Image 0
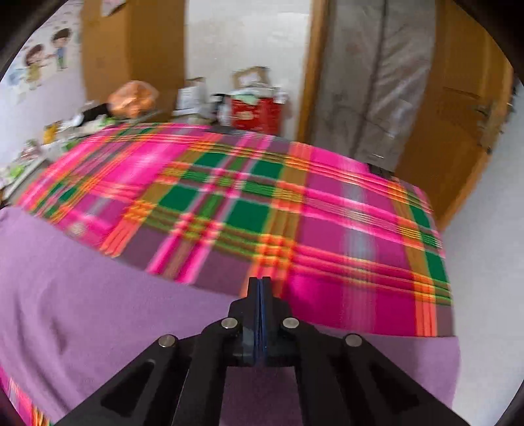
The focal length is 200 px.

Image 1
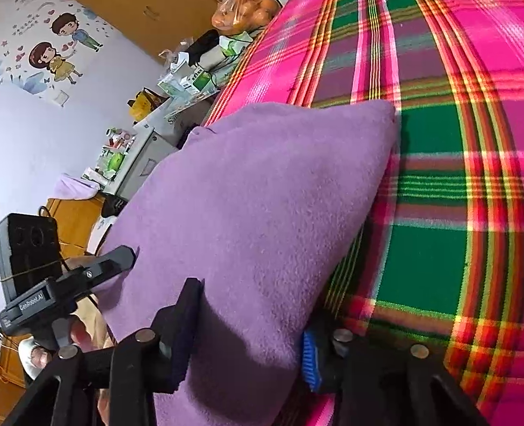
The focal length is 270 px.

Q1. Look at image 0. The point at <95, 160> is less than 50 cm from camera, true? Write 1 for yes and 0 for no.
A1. 1

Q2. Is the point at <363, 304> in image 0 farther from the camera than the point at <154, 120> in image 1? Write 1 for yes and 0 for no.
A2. 0

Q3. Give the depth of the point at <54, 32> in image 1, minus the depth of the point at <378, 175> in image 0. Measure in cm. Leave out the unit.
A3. 78.6

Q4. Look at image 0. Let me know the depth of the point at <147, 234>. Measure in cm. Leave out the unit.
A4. 16.6

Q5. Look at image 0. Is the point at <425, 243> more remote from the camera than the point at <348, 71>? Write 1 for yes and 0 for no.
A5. 0

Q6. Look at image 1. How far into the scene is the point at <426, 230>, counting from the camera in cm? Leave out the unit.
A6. 10.2

